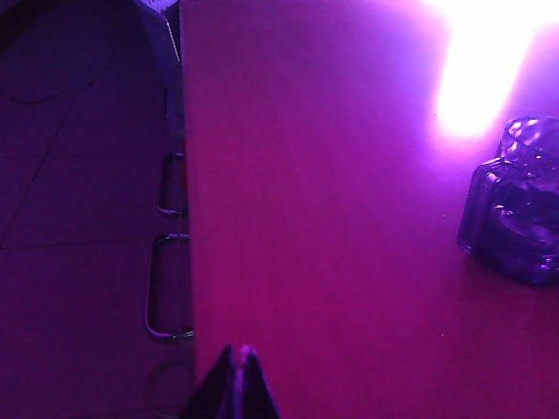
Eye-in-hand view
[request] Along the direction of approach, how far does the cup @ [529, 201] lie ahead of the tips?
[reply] Around 181 mm to go.
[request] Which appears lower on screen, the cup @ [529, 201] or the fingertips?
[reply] The fingertips are lower in the picture.
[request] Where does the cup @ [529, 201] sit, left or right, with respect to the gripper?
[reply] Hmm, right.
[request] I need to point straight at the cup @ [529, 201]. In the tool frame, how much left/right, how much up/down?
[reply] It's 166 mm right and 68 mm down in the gripper's frame.
